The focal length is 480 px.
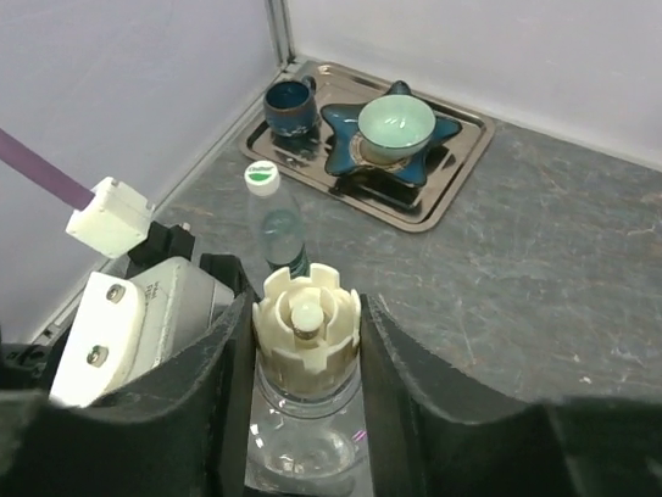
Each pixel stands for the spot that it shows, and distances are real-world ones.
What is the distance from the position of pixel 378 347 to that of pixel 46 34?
0.596 meters

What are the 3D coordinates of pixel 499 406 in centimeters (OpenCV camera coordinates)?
(2.4, 2.3, 7.0)

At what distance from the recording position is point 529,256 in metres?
0.636

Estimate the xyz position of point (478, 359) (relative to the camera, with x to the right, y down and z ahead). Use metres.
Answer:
(0.173, 0.131, 0.568)

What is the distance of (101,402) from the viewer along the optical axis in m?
0.072

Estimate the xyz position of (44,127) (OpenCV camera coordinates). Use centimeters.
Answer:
(-35.3, -14.9, 56.7)

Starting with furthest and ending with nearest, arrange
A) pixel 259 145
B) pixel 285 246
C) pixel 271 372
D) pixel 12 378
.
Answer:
pixel 259 145
pixel 285 246
pixel 12 378
pixel 271 372

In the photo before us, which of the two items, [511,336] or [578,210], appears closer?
[511,336]

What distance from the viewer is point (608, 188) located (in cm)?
68.5

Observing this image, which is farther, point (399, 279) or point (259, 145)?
point (259, 145)

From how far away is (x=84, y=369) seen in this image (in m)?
0.126

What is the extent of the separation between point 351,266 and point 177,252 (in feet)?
1.659

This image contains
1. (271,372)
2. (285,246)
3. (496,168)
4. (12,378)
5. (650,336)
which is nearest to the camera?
(271,372)

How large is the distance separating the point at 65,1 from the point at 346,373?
58.6 cm

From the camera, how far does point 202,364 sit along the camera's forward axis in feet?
0.297

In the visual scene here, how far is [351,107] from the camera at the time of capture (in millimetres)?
754

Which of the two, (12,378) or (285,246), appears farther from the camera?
(285,246)

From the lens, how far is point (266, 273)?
0.651 metres

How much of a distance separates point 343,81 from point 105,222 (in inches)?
30.36

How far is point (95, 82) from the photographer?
1.976 feet

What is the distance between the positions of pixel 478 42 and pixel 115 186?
71.0 cm

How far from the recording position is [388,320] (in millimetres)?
118

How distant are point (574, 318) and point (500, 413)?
59.0cm
